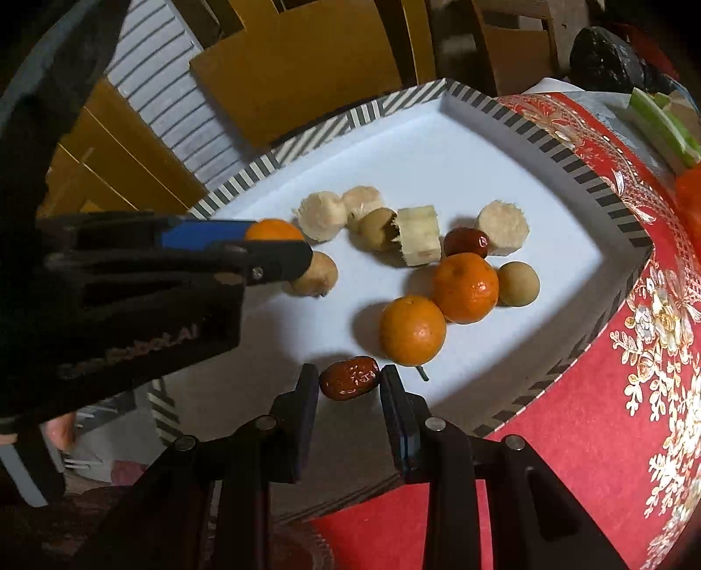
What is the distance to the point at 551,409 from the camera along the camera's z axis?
106mm

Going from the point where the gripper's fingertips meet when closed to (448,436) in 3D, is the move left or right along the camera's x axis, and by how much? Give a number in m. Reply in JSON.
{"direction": "right", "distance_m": 0.030}

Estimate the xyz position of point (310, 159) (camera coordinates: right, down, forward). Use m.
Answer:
(-0.030, -0.119, 0.201)

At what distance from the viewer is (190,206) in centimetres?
55.4

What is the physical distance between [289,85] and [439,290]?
531mm

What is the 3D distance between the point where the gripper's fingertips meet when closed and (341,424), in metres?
0.029

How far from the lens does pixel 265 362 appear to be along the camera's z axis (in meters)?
0.158

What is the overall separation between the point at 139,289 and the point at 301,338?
118mm

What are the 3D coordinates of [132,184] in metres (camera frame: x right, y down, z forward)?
(-0.450, -0.248, 0.393)

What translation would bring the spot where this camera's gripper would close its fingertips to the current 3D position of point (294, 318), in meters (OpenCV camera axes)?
(-0.033, -0.027, 0.034)

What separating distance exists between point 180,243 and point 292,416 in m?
0.092

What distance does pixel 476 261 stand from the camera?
4.55 inches

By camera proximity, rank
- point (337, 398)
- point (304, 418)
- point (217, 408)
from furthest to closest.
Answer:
point (217, 408), point (337, 398), point (304, 418)

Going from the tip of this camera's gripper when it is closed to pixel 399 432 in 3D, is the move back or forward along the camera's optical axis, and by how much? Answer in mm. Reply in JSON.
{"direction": "back", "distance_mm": 54}

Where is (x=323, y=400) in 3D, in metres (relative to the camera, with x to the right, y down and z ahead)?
(-0.013, 0.054, 0.140)

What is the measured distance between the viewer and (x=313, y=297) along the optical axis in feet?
0.539

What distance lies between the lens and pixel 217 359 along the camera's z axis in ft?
0.546

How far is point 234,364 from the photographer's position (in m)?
0.163

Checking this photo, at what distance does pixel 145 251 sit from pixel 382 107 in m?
0.213

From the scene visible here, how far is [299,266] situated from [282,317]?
5.4cm

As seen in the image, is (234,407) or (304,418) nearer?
(304,418)

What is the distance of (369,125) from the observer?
0.193m

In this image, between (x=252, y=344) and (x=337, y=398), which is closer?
(x=337, y=398)

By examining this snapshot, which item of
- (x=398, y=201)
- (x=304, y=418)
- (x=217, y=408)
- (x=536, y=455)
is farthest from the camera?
(x=398, y=201)

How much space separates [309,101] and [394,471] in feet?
1.990

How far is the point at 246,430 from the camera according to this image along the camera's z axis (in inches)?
2.86
